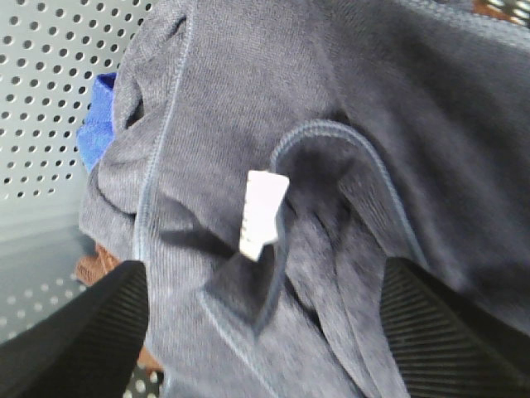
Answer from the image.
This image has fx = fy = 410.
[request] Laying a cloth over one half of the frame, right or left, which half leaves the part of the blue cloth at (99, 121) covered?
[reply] left
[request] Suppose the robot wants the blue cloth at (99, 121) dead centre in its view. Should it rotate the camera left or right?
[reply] left
